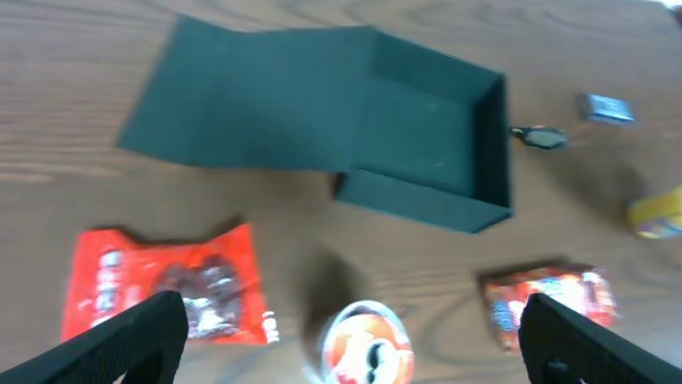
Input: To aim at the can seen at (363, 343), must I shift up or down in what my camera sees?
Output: down
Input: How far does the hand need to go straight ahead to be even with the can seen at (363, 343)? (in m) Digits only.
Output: 0.133
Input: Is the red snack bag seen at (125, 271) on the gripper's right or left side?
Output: left
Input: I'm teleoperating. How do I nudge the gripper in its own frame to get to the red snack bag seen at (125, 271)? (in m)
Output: 0.190 to the left, 0.130 down, 0.170 forward
